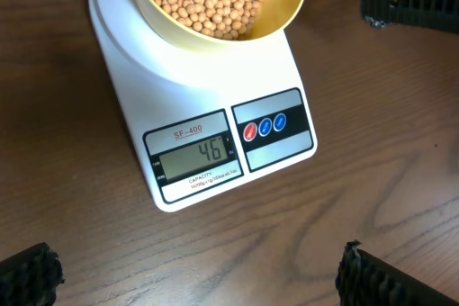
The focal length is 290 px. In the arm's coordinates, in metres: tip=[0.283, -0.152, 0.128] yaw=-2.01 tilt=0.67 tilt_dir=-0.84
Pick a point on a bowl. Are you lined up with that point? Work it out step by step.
Bowl: pixel (184, 40)
Going straight down, the gripper lands at: (148, 231)
Gap right in the image ≈ 0.009 m
Gap up in the image ≈ 0.118 m
Image right, in the arm's axes = (cos(yaw), sin(yaw)) = (cos(-2.01), sin(-2.01)) = (-0.425, -0.905)
Image up, in the arm's axes = (-sin(yaw), cos(yaw)) = (0.905, -0.425)
Move = gap right × image right + gap up × image up = 0.009 × (-0.425, -0.905) + 0.118 × (0.905, -0.425) = (0.103, -0.058) m
New position = tip + move = (0.283, -0.152) + (0.103, -0.058) = (0.386, -0.210) m
Length of the move = √(0.103² + (-0.058)²) = 0.118 m
Lined up (within 0.02 m)? 0.118 ≥ 0.02, so no
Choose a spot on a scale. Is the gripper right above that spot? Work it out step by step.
Scale: pixel (215, 107)
Going straight down, the gripper lands at: (148, 231)
Gap right in the image ≈ 0.044 m
Gap up in the image ≈ 0.094 m
Image right, in the arm's axes = (cos(yaw), sin(yaw)) = (cos(-2.01), sin(-2.01)) = (-0.425, -0.905)
Image up, in the arm's axes = (-sin(yaw), cos(yaw)) = (0.905, -0.425)
Move = gap right × image right + gap up × image up = 0.044 × (-0.425, -0.905) + 0.094 × (0.905, -0.425) = (0.066, -0.080) m
New position = tip + move = (0.283, -0.152) + (0.066, -0.080) = (0.349, -0.232) m
Length of the move = √(0.066² + (-0.080)²) = 0.104 m
Lined up (within 0.02 m)? 0.104 ≥ 0.02, so no
